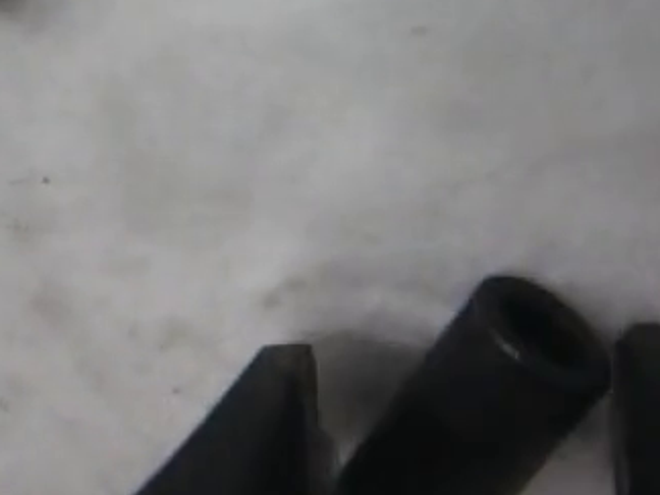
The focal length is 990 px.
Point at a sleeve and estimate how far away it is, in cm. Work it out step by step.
Pixel: (469, 443)
Endpoints: (401, 384), (524, 488)
Span in the image = √((524 − 401)² + (488 − 384)²) = 161 px
Physical span ≈ 1.8 cm
Distance = focal length × physical span / span in the image = 990 × 1.8 / 161 = 11.1 cm
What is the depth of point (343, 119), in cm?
11.3
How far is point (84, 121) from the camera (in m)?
0.117
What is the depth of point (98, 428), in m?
0.130
